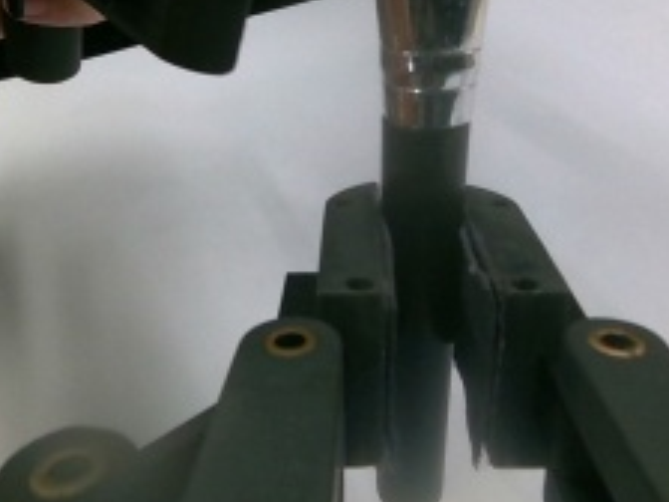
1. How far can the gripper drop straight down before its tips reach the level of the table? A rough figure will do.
I'd estimate 10cm.
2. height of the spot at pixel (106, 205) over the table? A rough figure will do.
Its height is 0cm.
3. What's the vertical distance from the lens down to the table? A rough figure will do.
The camera is at 17cm.
